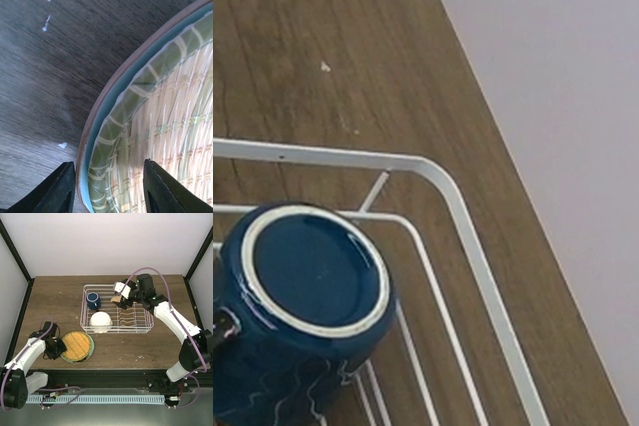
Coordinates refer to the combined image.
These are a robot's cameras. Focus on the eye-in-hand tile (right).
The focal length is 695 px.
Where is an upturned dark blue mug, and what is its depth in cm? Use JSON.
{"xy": [291, 309], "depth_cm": 29.0}
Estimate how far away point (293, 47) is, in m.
0.53
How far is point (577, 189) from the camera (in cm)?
54.7
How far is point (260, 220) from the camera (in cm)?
30.6
